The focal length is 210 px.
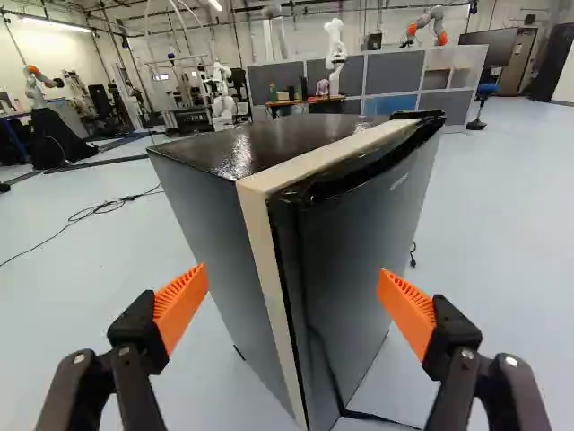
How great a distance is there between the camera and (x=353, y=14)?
20.511ft

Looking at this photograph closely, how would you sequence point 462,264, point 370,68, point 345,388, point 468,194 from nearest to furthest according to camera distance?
point 345,388, point 462,264, point 468,194, point 370,68

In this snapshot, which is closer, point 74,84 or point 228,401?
point 228,401

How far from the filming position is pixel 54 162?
3.80m

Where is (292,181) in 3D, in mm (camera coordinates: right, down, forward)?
(-4, -45, 222)

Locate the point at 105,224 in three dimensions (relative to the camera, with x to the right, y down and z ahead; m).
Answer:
(-1.683, -0.006, 1.856)

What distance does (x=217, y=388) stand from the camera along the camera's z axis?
757 millimetres

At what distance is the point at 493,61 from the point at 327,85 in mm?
6725

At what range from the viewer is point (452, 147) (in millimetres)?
2991

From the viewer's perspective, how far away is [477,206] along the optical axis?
167.3 centimetres

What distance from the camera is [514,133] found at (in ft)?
11.27

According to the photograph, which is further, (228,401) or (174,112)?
(174,112)

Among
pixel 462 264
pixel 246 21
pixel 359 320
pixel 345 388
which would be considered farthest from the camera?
pixel 246 21

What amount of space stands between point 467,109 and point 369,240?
4509 millimetres

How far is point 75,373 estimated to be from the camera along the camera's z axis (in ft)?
0.29

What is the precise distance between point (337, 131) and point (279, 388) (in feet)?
2.18

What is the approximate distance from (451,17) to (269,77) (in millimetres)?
7000

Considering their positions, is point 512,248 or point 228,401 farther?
point 512,248

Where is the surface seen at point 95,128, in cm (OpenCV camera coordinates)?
(-547.5, -263.6, 567.6)

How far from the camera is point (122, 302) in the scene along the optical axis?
44.16 inches

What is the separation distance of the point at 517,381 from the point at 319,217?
0.17 m

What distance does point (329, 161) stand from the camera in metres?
0.26

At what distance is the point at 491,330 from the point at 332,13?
28.562ft
